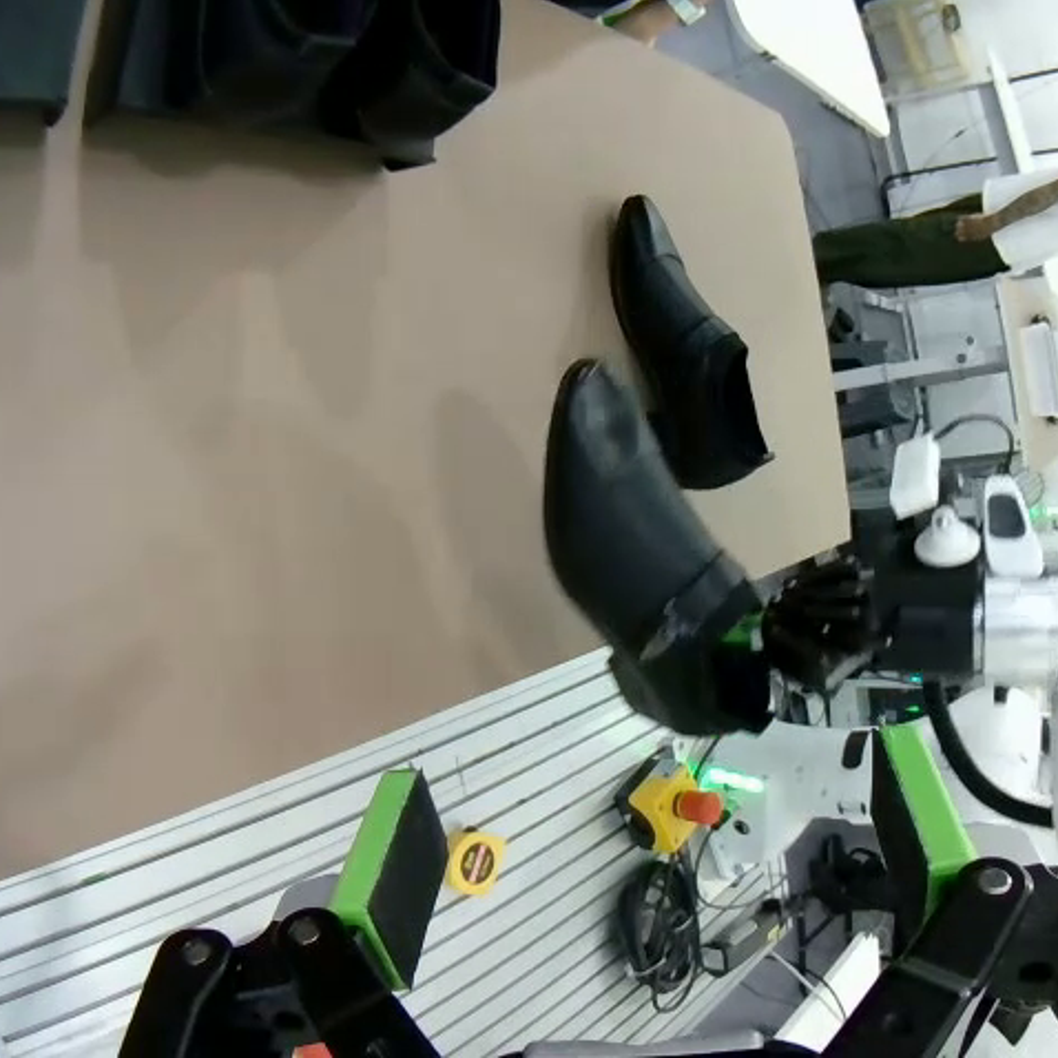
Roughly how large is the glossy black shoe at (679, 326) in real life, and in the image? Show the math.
Physical size ≈ 27.1 cm
Edges: (637, 195), (730, 481)
Size in pixels = √((730 - 637)² + (481 - 195)²) = 301 px
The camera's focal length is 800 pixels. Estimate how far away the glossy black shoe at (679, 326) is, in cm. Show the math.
Distance from the camera = focal length · physical size / size in pixels = 800 · 27.1 / 301 = 72.0 cm
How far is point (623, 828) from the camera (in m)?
0.871
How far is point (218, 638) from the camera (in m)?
0.404
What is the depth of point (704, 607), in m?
0.485
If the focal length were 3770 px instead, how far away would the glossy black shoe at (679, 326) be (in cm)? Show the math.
Distance from the camera = focal length · physical size / size in pixels = 3770 · 27.1 / 301 = 339.4 cm
